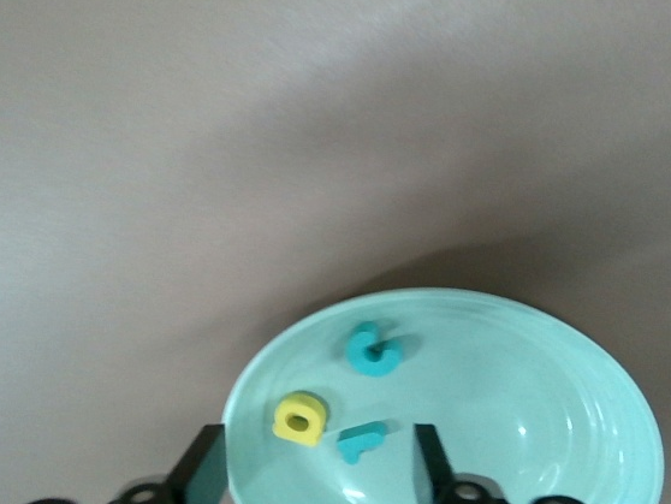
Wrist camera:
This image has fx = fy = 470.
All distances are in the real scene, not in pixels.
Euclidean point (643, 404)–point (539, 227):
8.0 centimeters
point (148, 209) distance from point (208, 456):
11.2 centimeters
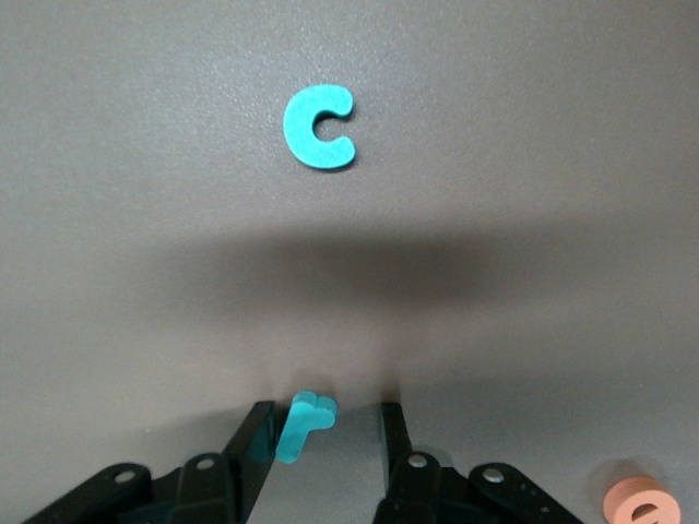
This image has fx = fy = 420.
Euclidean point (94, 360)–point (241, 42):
11.8 centimeters
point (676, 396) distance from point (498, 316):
7.7 centimeters
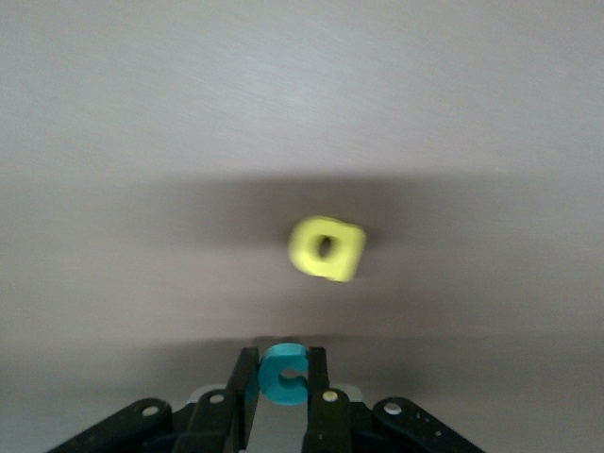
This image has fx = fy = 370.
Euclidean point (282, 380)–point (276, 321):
2.6 centimeters
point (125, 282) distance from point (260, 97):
10.1 centimeters
